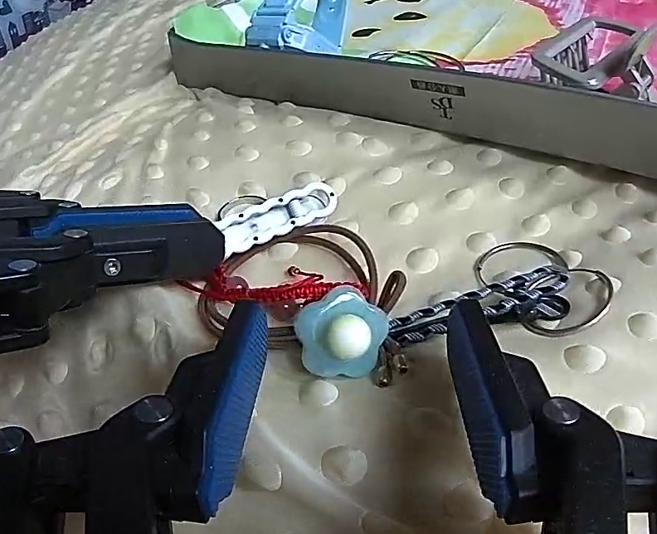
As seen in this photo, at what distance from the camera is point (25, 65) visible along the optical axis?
364mm

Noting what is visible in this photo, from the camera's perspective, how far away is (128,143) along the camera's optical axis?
23.7cm

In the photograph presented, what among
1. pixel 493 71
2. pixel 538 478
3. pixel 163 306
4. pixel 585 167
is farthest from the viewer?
pixel 493 71

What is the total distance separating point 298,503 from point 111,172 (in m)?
0.17

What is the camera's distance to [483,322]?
4.29 inches

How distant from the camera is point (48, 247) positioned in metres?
0.12

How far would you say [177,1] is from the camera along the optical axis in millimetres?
422

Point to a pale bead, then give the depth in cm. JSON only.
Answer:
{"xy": [340, 342], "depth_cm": 12.4}

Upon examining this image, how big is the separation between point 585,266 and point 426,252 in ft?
0.17

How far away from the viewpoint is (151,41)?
0.35 metres

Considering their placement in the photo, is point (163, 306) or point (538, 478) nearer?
point (538, 478)

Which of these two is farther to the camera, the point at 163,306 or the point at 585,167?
the point at 585,167

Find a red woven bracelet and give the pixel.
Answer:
[265, 288]

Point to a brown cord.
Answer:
(348, 254)

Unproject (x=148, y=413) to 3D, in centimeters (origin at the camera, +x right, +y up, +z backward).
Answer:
(-3.0, -2.5, -7.9)

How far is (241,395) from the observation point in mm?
94

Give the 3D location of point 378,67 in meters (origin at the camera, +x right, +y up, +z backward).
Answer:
(0.020, 0.080, -0.195)

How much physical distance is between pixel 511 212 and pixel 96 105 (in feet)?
0.84

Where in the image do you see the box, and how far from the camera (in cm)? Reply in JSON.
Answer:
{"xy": [514, 122], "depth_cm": 18.1}

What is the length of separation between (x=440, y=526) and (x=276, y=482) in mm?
38

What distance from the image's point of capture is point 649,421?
10.1 centimetres
